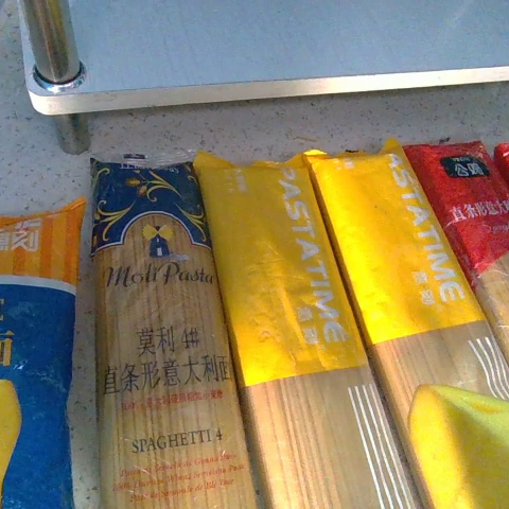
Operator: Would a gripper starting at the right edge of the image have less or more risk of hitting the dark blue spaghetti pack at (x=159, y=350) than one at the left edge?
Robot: less
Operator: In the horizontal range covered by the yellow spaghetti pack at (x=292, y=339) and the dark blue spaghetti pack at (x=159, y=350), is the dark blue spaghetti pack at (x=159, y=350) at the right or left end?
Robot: left
